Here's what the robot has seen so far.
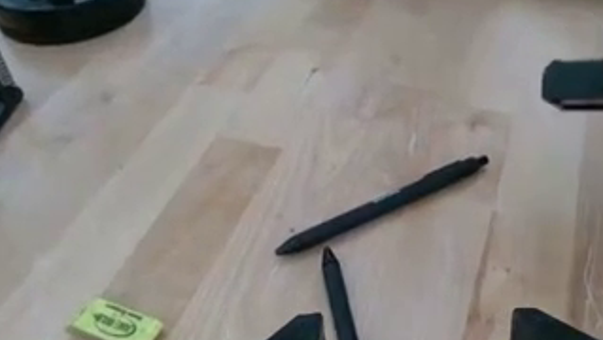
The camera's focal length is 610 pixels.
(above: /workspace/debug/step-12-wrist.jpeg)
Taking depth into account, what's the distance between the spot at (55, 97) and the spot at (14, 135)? Approx. 4.5 cm
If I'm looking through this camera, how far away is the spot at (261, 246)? Approx. 34.3 cm
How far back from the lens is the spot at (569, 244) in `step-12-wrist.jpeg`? Approx. 32.4 cm
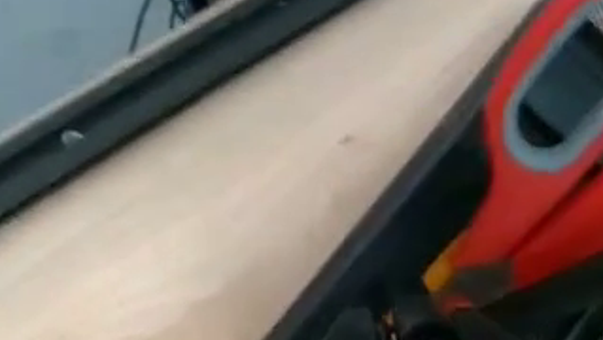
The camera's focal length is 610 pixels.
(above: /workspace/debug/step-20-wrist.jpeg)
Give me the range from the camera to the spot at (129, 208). Approx. 23.4 cm
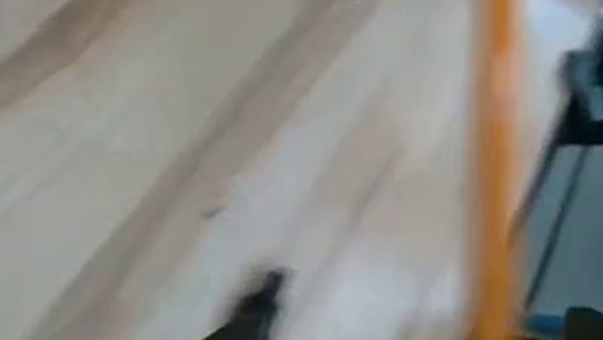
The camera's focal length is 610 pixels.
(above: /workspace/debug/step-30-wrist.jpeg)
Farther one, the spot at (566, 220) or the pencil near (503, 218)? The spot at (566, 220)
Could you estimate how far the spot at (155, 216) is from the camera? Approx. 17.3 cm
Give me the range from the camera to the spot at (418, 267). Approx. 26.7 cm
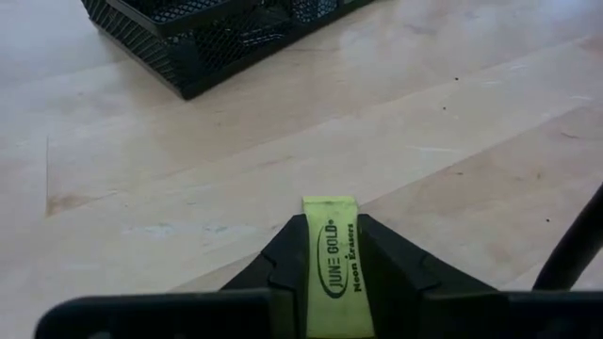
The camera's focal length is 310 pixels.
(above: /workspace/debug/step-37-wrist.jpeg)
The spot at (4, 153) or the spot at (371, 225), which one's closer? The spot at (371, 225)
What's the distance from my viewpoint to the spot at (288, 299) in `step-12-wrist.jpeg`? Approx. 31.4 cm
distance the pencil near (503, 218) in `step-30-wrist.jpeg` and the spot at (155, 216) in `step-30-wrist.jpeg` Approx. 10.8 cm
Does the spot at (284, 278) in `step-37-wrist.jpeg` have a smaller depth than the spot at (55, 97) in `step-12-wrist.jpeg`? Yes
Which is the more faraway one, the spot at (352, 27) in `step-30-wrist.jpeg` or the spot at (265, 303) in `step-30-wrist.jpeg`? The spot at (352, 27) in `step-30-wrist.jpeg`
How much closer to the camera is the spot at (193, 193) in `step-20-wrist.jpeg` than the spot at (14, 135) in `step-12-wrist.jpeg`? 20.3 cm
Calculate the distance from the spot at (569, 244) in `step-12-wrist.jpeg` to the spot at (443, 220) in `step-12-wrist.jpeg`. Approx. 7.1 cm
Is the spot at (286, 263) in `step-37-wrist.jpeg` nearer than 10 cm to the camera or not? Yes
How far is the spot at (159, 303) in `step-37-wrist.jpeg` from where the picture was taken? Approx. 3.5 cm
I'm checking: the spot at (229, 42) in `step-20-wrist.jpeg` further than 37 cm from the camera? No
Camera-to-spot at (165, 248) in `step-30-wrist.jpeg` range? Approx. 17.4 cm
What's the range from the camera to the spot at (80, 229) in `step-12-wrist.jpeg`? Approx. 36.6 cm
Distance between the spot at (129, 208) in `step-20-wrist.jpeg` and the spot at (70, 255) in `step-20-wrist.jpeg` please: Approx. 2.7 cm
